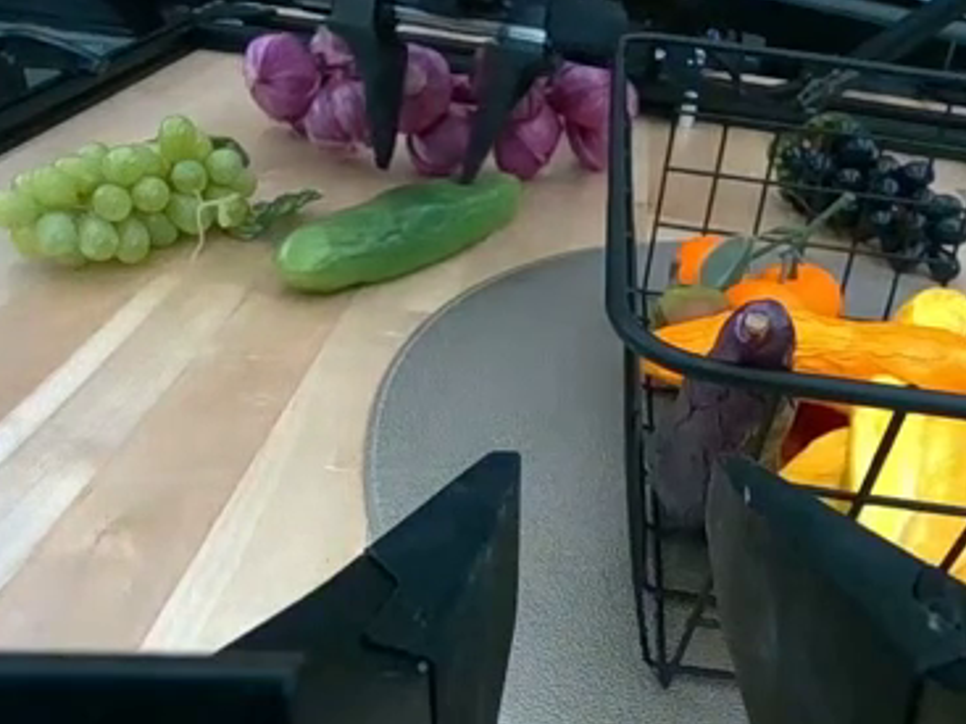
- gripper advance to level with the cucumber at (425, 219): 33.9 centimetres
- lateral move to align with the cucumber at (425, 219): 7.2 centimetres to the left
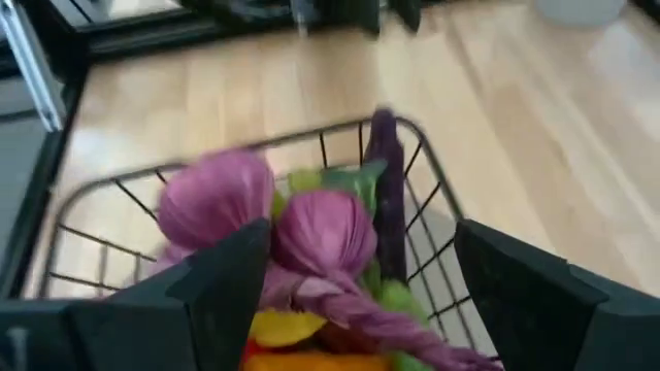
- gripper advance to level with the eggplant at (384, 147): 10.3 centimetres
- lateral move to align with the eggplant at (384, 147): 2.2 centimetres to the right
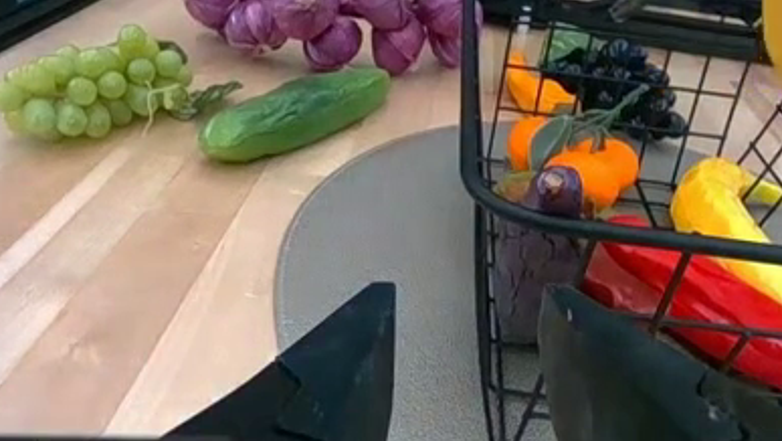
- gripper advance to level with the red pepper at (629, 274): 18.0 centimetres
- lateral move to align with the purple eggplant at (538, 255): 4.2 centimetres to the right
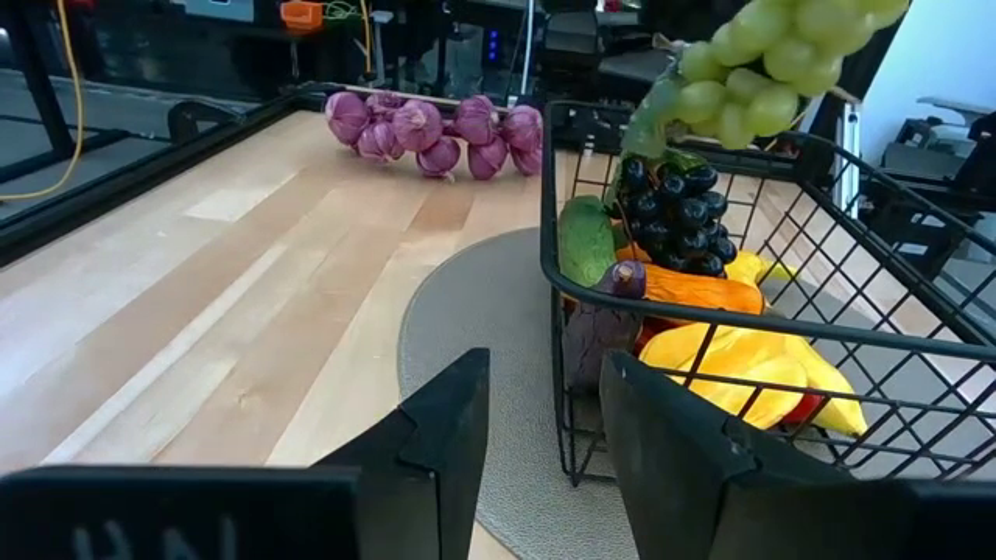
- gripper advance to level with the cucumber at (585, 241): 22.6 centimetres
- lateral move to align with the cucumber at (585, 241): 4.4 centimetres to the right
